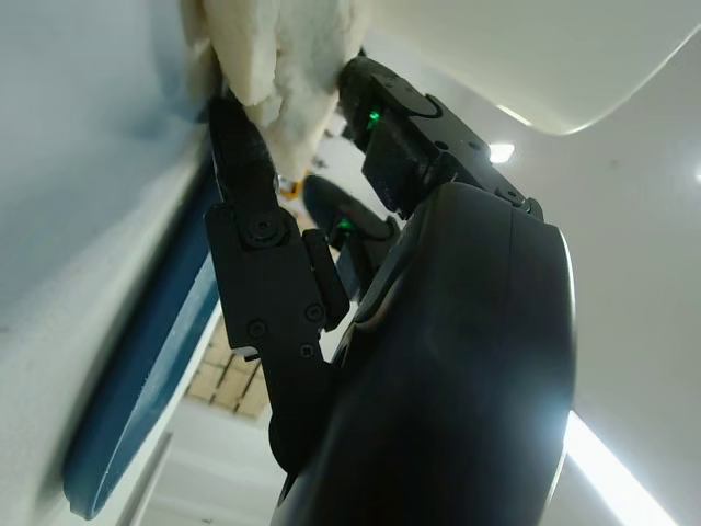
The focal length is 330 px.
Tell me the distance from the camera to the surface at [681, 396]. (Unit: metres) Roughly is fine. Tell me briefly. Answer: 2.0 m, roughly.
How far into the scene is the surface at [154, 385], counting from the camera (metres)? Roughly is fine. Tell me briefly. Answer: Around 0.2 m.
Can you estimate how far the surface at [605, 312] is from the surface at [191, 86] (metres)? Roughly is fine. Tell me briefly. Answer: Estimated: 3.1 m.
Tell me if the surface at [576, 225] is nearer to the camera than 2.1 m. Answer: nope
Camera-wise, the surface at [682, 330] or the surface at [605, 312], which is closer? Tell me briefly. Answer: The surface at [682, 330], it seems.
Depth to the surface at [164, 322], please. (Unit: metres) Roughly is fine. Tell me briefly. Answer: It's about 0.1 m away.
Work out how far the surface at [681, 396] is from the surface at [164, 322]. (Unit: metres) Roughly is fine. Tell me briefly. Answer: Estimated: 3.0 m.
